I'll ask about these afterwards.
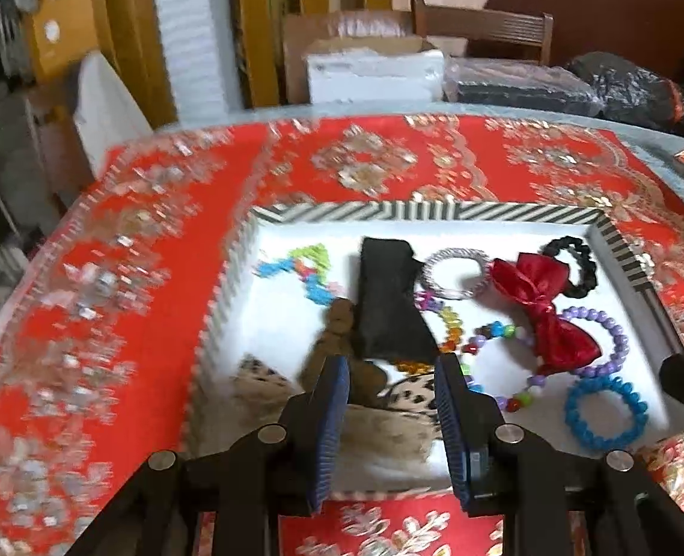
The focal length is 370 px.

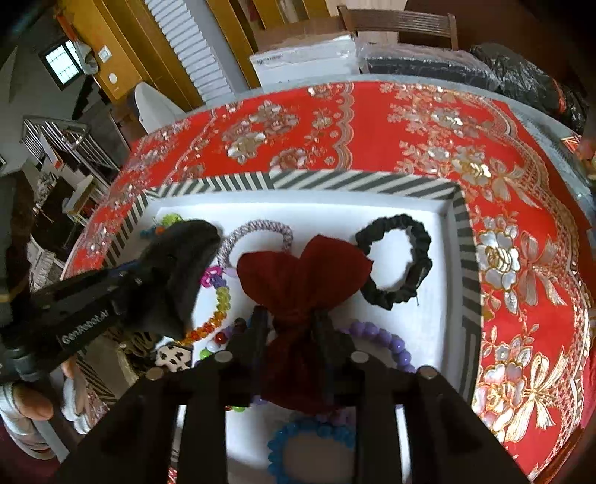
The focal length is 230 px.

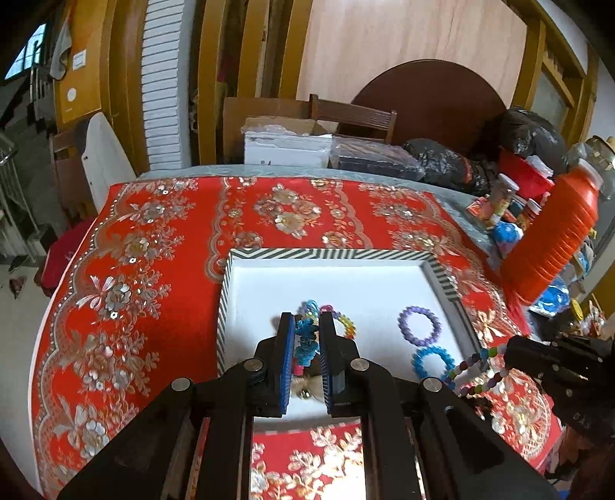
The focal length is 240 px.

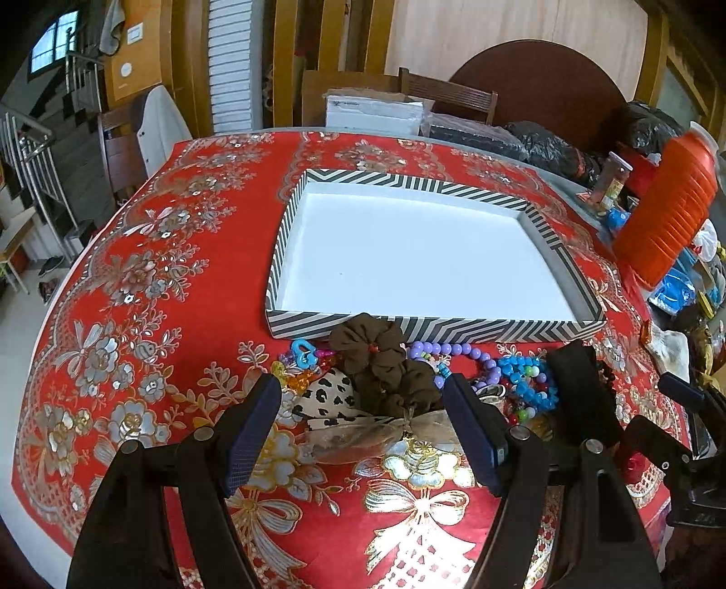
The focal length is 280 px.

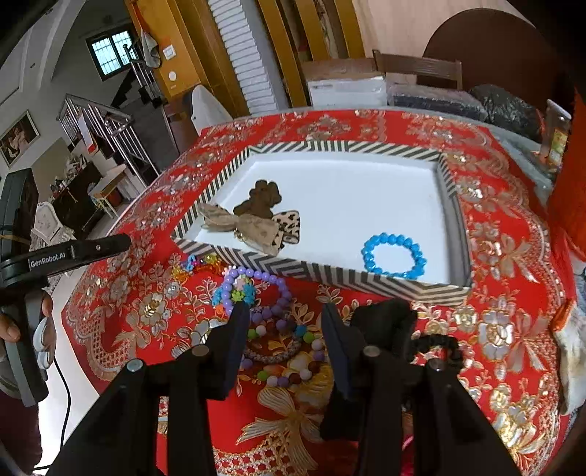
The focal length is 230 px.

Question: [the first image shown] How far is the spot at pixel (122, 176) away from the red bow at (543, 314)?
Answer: Around 0.578 metres, point to point.

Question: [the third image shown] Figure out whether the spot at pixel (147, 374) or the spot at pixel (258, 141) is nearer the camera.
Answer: the spot at pixel (147, 374)

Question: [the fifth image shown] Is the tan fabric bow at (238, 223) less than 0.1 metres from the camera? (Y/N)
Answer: N.

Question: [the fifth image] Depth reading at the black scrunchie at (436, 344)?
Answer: Approximately 0.138 metres.

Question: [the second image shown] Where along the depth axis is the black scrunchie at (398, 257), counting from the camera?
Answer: 0.146 metres.

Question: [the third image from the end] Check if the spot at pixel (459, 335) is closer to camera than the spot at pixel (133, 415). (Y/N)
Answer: N.

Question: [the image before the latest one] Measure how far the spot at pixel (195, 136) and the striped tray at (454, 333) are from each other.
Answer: ~1.260 metres

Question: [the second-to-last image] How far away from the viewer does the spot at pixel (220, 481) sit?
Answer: The spot at pixel (220, 481) sits about 0.057 metres away.

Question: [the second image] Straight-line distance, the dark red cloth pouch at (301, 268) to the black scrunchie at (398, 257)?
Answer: I get 0.070 metres.

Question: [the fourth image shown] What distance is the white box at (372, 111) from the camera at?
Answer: The white box at (372, 111) sits about 0.602 metres away.

